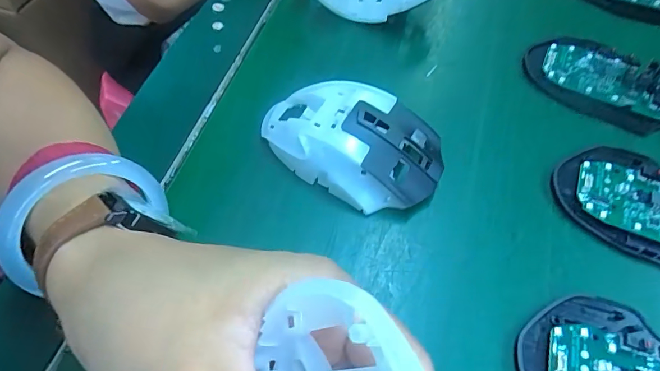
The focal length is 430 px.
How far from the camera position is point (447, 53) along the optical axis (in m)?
0.340

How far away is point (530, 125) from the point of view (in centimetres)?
30.0

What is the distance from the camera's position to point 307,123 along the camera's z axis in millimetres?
257

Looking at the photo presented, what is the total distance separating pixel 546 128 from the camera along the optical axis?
0.297m

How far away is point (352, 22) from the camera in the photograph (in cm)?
34.6

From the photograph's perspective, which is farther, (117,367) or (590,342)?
(590,342)

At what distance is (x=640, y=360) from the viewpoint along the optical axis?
211 millimetres

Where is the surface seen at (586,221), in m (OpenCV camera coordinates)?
(0.153, 0.022, 0.256)

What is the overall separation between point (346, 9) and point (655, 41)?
253 millimetres

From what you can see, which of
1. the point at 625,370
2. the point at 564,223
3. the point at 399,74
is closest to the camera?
the point at 625,370

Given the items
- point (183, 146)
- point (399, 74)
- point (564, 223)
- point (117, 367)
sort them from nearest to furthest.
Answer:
point (117, 367) < point (564, 223) < point (183, 146) < point (399, 74)

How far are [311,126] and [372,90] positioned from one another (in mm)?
45

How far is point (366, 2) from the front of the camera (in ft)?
1.083

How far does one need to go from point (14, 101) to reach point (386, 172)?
0.680 ft

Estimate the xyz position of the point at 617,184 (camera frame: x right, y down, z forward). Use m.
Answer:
(0.176, -0.001, 0.265)

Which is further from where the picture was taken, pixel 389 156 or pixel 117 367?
pixel 389 156

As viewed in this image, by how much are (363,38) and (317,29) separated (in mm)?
40

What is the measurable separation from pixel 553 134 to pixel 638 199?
0.212 ft

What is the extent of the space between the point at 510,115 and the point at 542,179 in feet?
0.181

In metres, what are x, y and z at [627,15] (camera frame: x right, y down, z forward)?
(0.252, -0.144, 0.364)

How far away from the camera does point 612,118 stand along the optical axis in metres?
0.299

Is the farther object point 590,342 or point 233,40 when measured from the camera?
point 233,40

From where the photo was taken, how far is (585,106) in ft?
1.000
